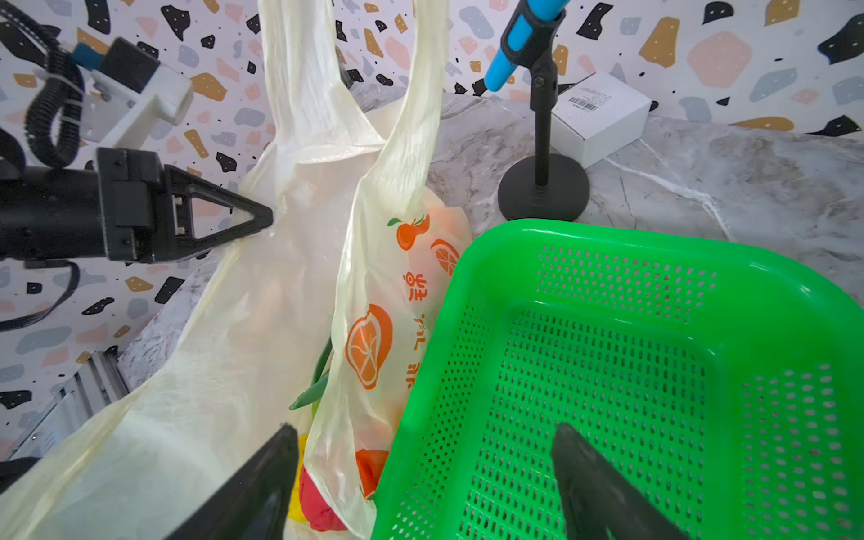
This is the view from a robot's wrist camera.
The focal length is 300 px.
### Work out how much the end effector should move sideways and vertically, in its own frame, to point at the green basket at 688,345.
Move 25.0 centimeters to the right and 10.2 centimeters down.

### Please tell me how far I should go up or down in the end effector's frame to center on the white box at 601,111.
The up/down offset of the white box at 601,111 from the tool axis, in the gripper frame, is 8.0 centimeters up.

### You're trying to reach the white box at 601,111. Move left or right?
It's right for the white box at 601,111.

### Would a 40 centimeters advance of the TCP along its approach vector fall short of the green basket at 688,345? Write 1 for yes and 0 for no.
0

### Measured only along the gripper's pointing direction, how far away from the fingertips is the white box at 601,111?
Approximately 35.7 centimeters.

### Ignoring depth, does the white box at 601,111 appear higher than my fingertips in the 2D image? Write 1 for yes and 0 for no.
1.

